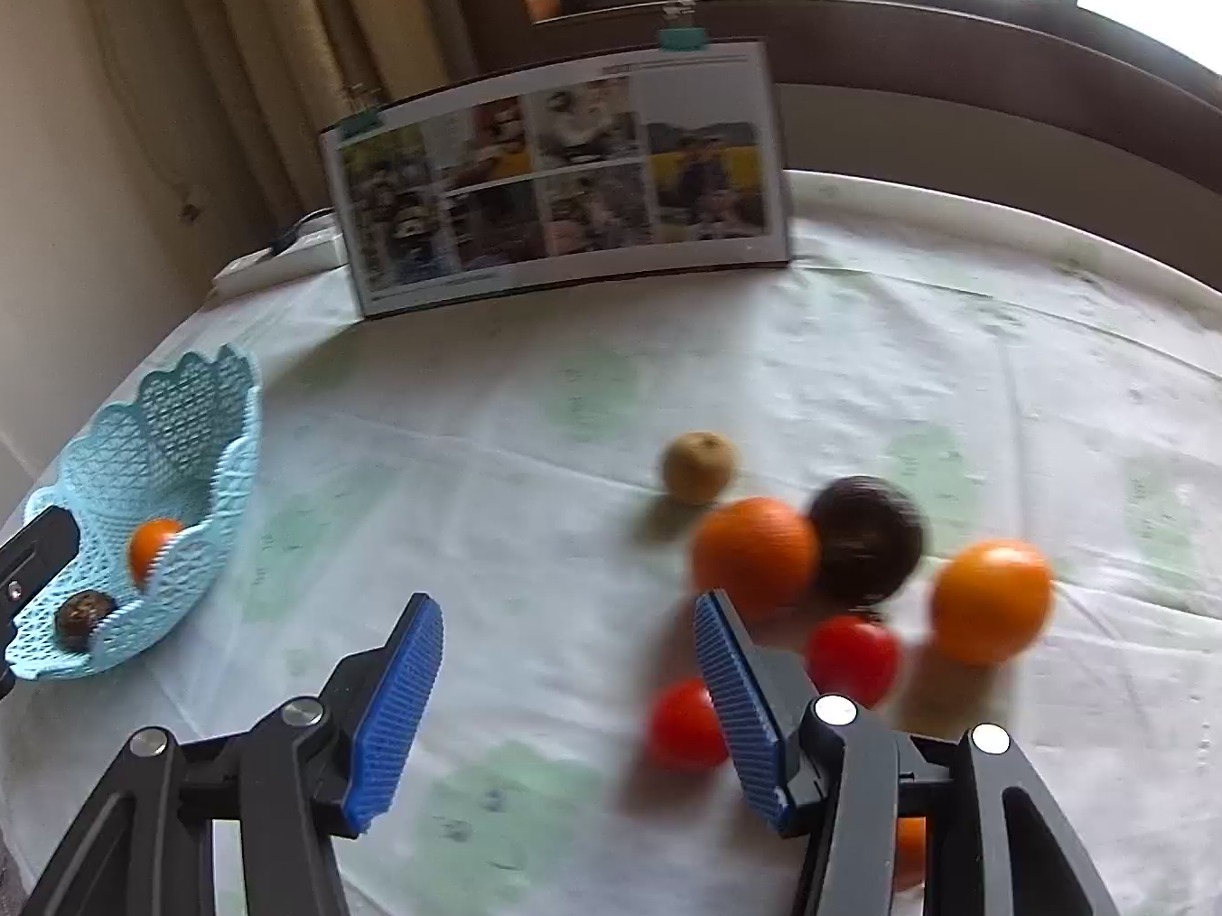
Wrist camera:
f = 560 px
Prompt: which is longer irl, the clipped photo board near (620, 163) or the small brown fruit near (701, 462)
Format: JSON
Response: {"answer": "clipped photo board"}

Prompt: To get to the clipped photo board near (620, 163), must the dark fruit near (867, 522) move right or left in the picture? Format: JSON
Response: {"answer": "left"}

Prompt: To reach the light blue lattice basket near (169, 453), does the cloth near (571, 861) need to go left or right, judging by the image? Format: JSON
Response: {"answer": "left"}

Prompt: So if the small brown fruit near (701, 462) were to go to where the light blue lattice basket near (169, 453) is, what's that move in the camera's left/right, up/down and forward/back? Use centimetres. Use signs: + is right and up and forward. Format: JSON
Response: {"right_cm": -29.8, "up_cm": 0.4, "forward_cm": 9.9}

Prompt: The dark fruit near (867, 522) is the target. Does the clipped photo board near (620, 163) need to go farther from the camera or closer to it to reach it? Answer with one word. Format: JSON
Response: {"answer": "closer"}

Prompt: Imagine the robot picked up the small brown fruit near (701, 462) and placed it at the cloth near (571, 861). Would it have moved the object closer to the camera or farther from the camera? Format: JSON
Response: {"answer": "closer"}

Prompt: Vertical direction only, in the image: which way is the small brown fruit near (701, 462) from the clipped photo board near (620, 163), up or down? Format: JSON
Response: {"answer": "down"}

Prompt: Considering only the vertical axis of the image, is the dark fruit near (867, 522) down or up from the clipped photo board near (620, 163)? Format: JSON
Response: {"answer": "down"}

